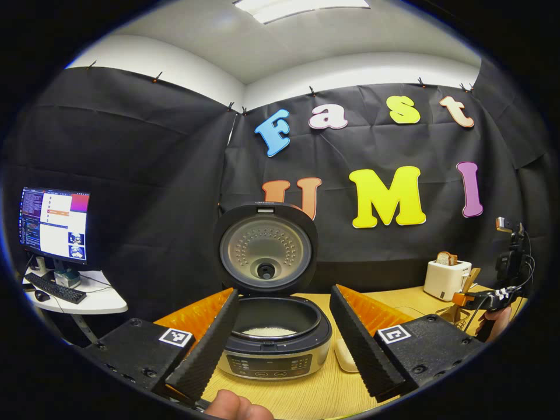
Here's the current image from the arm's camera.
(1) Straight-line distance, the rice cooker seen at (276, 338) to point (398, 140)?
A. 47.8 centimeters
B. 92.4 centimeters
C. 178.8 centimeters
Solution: B
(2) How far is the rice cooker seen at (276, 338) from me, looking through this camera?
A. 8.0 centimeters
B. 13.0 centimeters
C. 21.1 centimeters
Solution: C
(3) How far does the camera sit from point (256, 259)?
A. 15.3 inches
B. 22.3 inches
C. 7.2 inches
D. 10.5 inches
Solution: A
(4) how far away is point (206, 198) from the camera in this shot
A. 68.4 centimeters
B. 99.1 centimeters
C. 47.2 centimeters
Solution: B
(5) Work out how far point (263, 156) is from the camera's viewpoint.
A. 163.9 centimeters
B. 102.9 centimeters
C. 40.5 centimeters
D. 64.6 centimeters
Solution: B
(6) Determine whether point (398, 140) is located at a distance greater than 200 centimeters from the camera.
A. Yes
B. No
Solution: B
